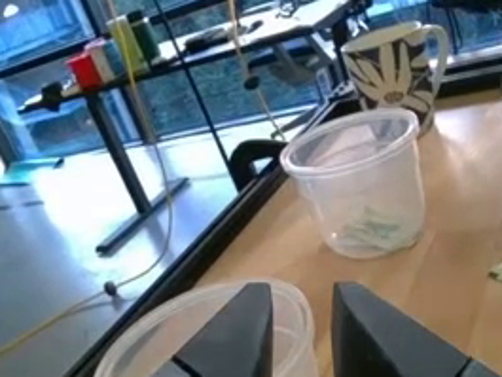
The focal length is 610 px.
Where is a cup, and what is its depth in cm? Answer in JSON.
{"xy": [387, 59], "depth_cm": 61.0}
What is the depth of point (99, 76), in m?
2.54
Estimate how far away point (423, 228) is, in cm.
47.6
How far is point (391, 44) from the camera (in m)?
0.60
